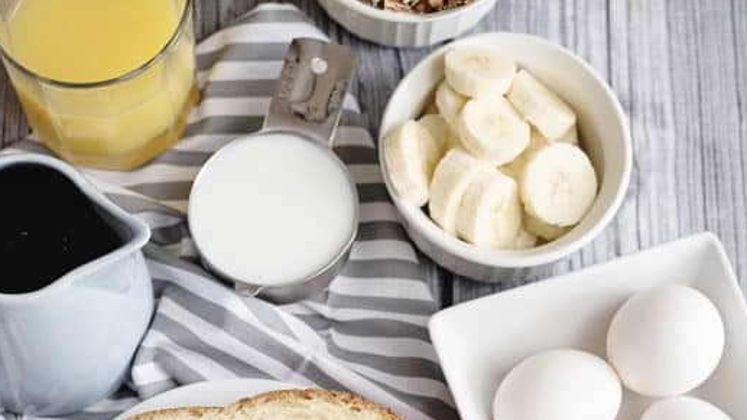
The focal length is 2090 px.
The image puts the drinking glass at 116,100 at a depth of 80.8 cm.
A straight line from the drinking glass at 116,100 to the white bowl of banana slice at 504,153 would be 15.3 cm long.
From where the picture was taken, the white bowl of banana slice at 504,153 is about 81.4 cm away.
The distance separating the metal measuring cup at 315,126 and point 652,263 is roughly 14.6 cm.
